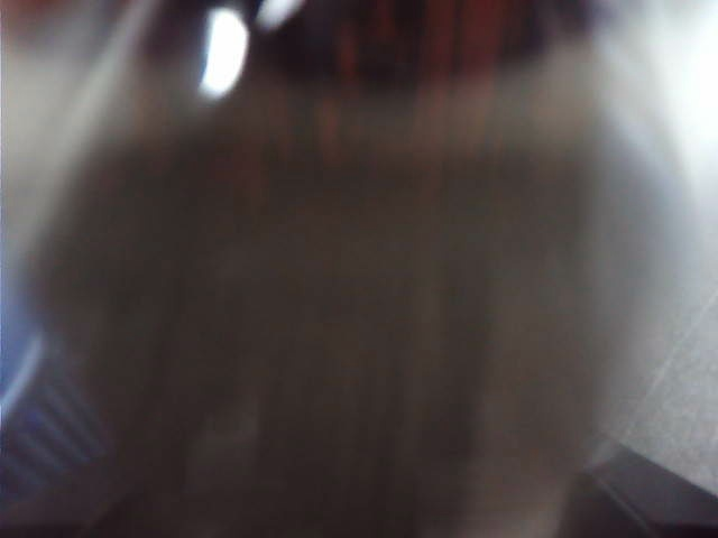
* **the surface at (504, 124) depth estimate (inches):** 11.8
* **depth separation the surface at (484, 417) to the surface at (587, 47) (inches):** 5.5
* **viewer distance to the surface at (388, 409) (inches):** 7.8
